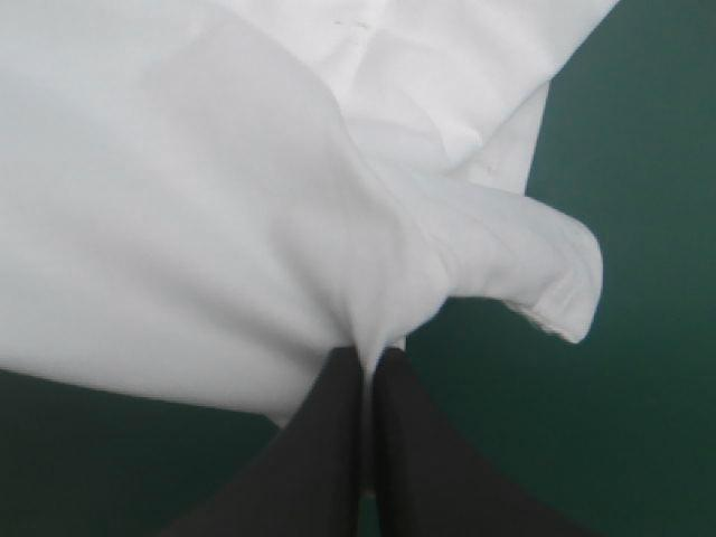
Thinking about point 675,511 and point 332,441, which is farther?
point 675,511

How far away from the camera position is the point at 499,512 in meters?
0.06

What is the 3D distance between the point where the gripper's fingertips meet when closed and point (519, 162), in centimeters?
11.6

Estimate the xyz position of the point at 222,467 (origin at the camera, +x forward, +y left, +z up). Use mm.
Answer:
(244, 59, -99)

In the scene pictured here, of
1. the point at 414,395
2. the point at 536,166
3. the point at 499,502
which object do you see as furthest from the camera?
the point at 536,166

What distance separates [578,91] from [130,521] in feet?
0.86

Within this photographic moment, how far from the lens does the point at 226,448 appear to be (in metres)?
0.24

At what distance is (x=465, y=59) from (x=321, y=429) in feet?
0.48

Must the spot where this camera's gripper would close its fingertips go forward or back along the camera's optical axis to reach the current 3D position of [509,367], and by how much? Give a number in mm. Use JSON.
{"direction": "forward", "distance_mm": 103}

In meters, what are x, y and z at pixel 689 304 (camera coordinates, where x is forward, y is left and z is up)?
(0.214, -0.127, -0.024)

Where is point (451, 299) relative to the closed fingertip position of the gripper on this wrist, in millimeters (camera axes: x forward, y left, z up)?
(97, -36, 10)

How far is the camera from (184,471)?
246 mm

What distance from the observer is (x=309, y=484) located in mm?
70

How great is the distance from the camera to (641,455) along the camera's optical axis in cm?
22.8

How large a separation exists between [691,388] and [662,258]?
5.5 cm

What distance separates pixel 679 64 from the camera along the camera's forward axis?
7.71 inches

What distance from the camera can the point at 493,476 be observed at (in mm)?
73

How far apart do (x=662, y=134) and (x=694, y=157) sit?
0.01 metres

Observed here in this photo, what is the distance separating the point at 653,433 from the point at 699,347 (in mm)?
40

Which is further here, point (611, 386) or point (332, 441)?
point (611, 386)

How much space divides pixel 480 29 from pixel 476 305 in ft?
0.34

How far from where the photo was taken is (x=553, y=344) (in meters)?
0.22

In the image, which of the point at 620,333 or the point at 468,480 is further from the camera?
the point at 620,333

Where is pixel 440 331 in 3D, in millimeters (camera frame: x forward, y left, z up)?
(223, -34, -36)

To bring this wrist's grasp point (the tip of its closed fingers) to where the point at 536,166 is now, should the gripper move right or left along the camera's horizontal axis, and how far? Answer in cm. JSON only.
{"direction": "right", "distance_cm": 6.5}

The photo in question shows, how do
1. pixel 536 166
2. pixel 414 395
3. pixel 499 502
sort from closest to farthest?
pixel 499 502, pixel 414 395, pixel 536 166

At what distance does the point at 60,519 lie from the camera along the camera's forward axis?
25.5cm
